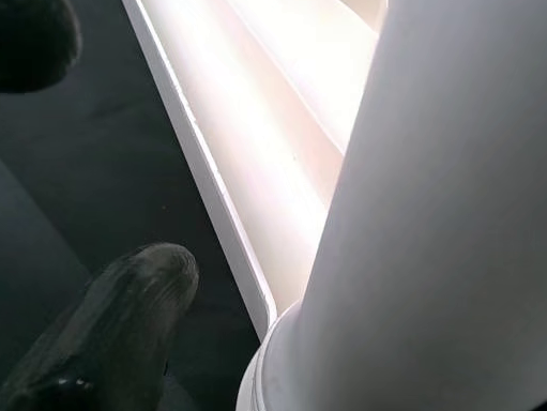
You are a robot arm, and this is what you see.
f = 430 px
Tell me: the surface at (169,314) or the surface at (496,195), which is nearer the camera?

the surface at (496,195)

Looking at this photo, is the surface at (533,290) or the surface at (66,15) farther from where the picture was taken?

the surface at (66,15)

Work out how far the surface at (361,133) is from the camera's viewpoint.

61mm

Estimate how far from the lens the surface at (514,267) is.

55mm

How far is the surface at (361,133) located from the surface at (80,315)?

49mm

